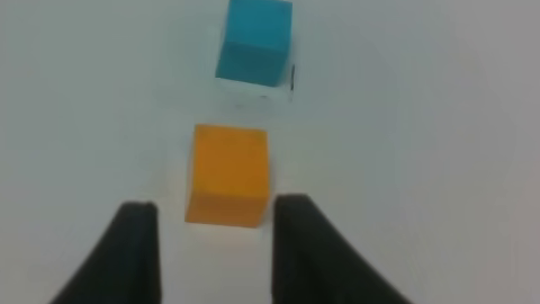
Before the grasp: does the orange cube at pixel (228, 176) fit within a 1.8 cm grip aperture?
no

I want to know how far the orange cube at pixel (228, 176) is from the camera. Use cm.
35.0

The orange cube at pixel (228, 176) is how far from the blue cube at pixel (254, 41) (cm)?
9.5

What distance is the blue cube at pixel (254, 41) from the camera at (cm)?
41.0

